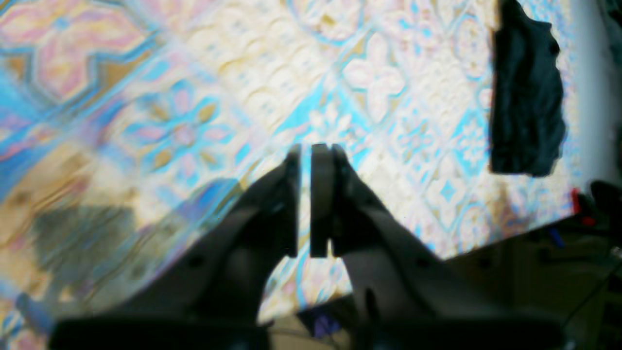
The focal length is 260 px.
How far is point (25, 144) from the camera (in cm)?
14.1
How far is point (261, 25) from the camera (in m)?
0.206
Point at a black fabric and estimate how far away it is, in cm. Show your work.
Position in the image: (527, 127)
Edges: (526, 173), (533, 20)
Span in the image = √((533 - 526)² + (173 - 20)²) = 153 px
Real span ≈ 23.8 cm
Distance from the camera = focal length × real span / span in the image = 260 × 23.8 / 153 = 40.4 cm
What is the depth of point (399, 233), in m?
0.072
